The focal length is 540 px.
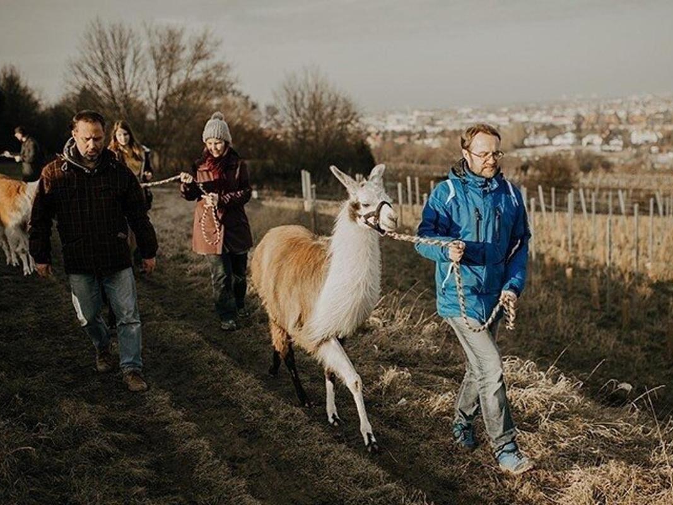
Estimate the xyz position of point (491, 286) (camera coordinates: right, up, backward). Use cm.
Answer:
(92, -20, -319)

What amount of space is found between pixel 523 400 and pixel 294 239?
2.24 metres

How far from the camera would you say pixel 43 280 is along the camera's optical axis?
7232 mm

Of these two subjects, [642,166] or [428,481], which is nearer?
[428,481]

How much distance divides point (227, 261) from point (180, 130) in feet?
71.1

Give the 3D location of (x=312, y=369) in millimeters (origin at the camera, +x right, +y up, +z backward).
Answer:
(-216, -1057, -4901)

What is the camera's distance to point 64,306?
20.4 feet

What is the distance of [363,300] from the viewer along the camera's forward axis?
3.67 meters

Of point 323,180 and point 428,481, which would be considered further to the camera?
point 323,180

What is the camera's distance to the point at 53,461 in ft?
10.5

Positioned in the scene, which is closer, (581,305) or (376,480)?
(376,480)

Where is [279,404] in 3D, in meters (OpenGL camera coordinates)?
(-0.43, -1.15, -4.10)

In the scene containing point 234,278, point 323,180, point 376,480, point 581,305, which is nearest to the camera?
point 376,480

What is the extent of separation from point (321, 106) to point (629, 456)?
30757mm

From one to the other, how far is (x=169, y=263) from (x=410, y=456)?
240 inches

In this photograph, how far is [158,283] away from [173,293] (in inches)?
21.9

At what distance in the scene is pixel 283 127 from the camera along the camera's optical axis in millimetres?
32980

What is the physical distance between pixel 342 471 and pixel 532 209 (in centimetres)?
1105

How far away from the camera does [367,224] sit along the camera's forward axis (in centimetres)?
352

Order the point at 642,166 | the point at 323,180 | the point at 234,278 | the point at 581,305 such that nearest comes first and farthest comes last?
1. the point at 234,278
2. the point at 581,305
3. the point at 323,180
4. the point at 642,166

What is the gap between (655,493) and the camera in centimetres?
306

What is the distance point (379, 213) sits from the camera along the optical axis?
135 inches

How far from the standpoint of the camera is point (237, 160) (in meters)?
5.56
